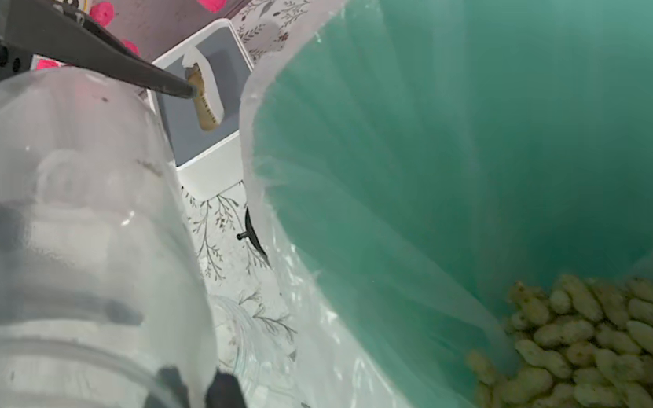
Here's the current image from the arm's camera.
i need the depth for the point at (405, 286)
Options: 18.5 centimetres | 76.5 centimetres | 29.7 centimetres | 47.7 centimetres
29.7 centimetres
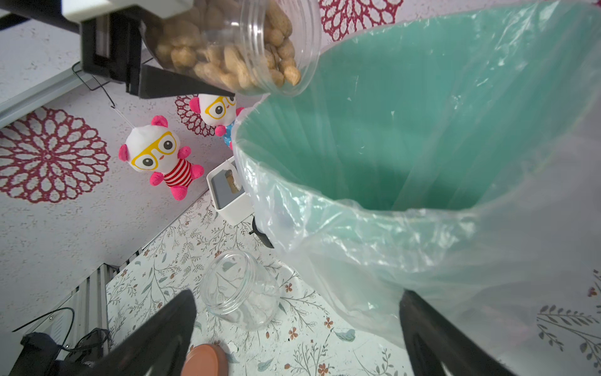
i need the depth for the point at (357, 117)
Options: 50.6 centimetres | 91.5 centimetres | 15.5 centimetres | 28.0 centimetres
28.0 centimetres
